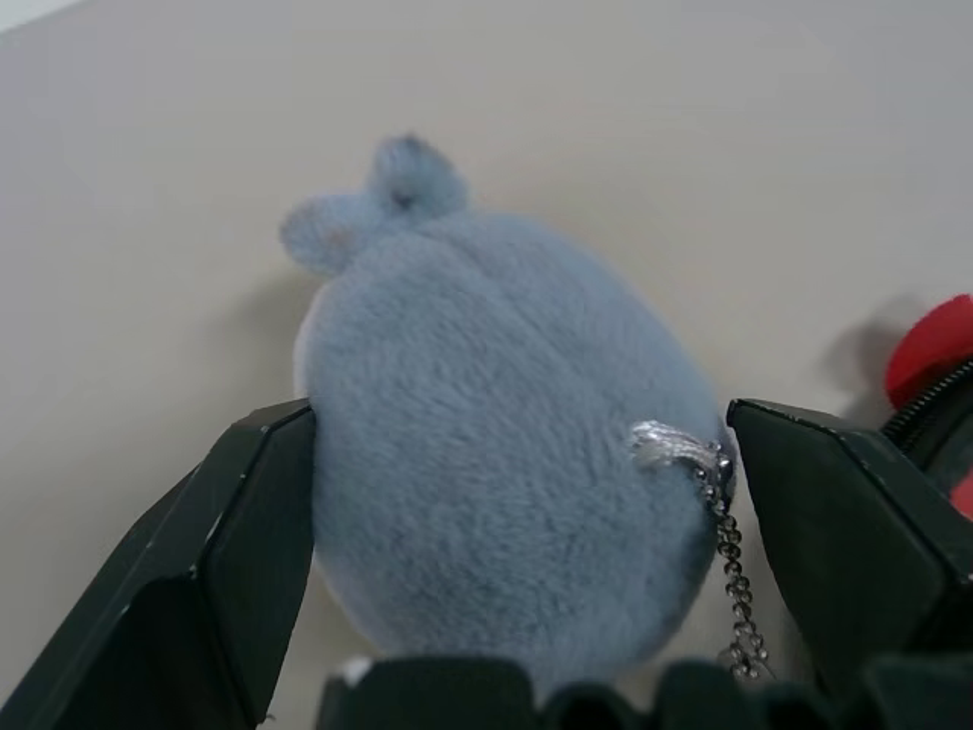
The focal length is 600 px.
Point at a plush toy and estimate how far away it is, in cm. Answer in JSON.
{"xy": [478, 365], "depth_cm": 8.7}
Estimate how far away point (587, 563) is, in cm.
7.7
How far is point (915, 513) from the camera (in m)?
0.063
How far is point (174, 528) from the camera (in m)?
0.062
